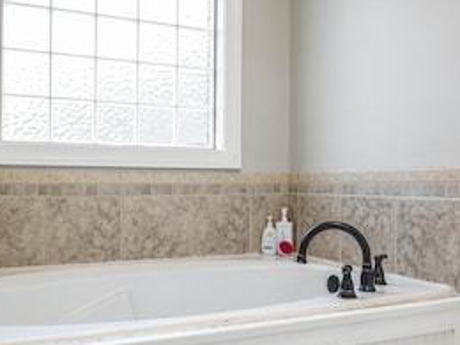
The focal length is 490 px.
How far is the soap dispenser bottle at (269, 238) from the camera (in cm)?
249.4
